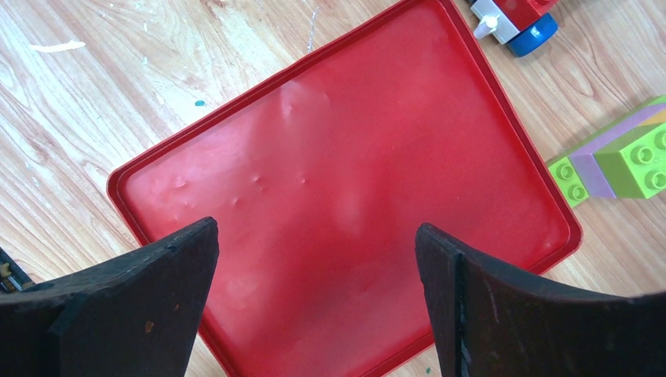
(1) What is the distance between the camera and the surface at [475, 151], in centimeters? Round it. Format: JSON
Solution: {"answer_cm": 22}
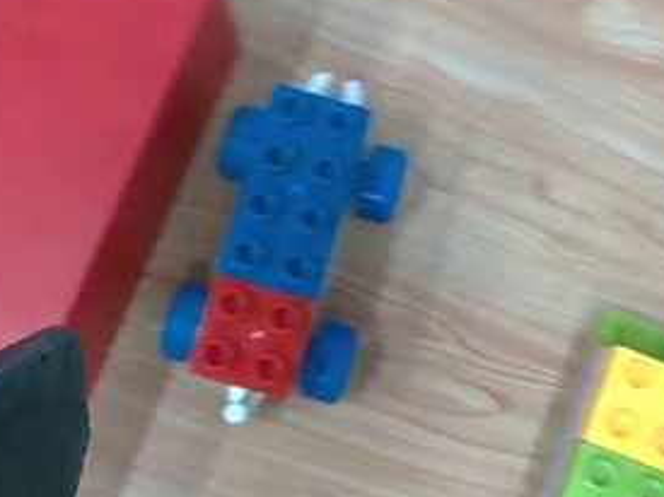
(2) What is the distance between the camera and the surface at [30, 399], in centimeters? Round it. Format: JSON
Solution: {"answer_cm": 13}
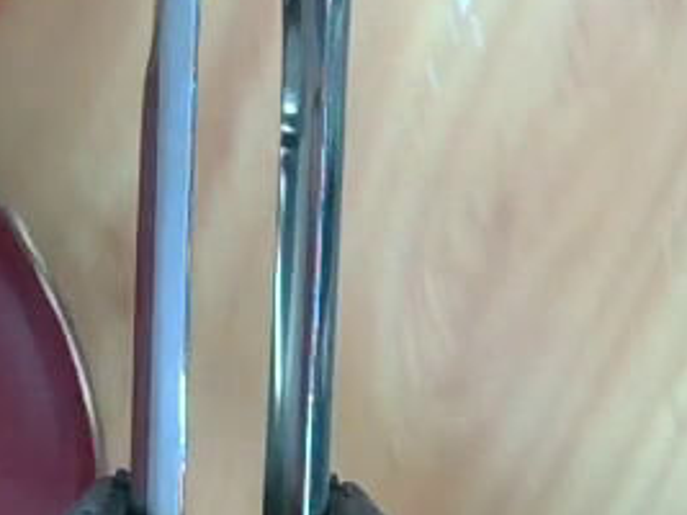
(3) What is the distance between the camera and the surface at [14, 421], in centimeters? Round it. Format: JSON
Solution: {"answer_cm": 33}
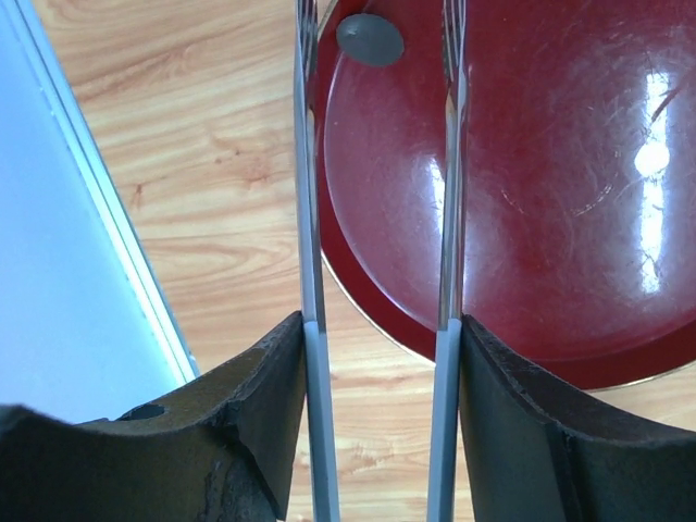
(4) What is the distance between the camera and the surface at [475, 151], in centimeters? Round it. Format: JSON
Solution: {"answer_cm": 28}
